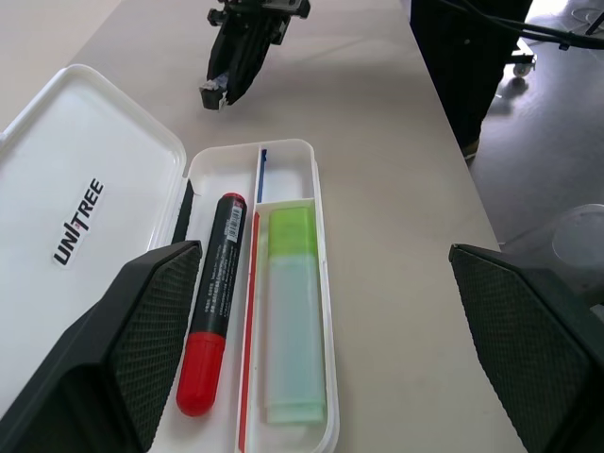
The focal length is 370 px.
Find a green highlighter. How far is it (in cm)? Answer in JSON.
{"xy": [294, 395], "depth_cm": 15.4}
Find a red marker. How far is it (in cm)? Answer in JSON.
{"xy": [198, 386], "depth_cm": 15.5}
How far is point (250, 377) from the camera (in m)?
0.17
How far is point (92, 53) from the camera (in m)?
0.45
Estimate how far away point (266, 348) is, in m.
0.17
